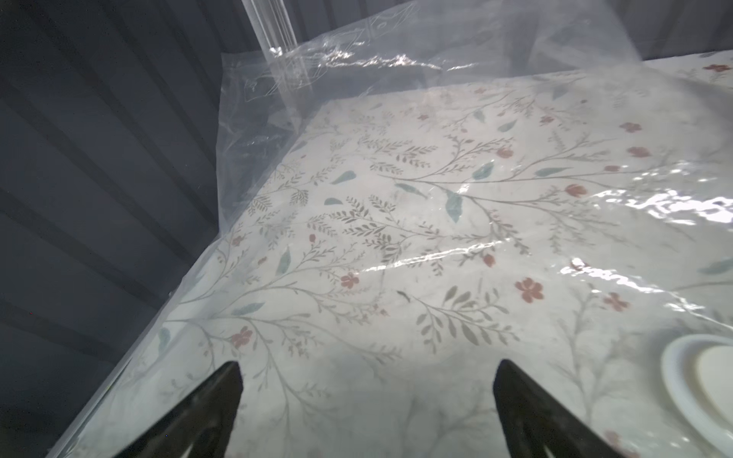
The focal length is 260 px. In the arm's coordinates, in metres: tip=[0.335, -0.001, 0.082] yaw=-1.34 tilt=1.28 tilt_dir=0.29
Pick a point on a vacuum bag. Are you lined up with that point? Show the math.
Vacuum bag: pixel (396, 218)
Spot straight below the gripper: (392, 417)
Gap right in the picture: about 0.016 m
Gap up in the picture: about 0.143 m
Picture right, in the arm's axes = (cos(yaw), sin(yaw)) = (cos(-1.34), sin(-1.34)) = (0.229, -0.973)
Picture up, in the arm's axes = (-sin(yaw), cos(yaw)) = (0.973, 0.229)
Move = gap right * picture right + gap up * picture up = 0.016 * (0.229, -0.973) + 0.143 * (0.973, 0.229) = (0.143, 0.017) m
New position = tip + move = (0.335, -0.001) + (0.143, 0.017) = (0.478, 0.016) m
Length of the move = sqrt(0.143^2 + 0.017^2) = 0.144 m
Lined up (within 0.02 m)? 0.144 >= 0.02, so no
